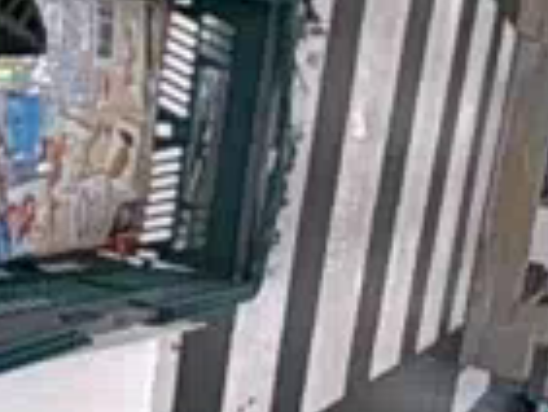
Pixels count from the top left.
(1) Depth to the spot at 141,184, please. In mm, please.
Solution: Roughly 541 millimeters.
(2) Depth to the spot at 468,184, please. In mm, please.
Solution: Roughly 5720 millimeters.
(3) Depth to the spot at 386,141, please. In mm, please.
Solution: Roughly 3824 millimeters.
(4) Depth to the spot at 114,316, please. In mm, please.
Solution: Roughly 418 millimeters.
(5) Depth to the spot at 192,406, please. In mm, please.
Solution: Roughly 2533 millimeters.
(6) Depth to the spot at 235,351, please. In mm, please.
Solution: Roughly 2734 millimeters.
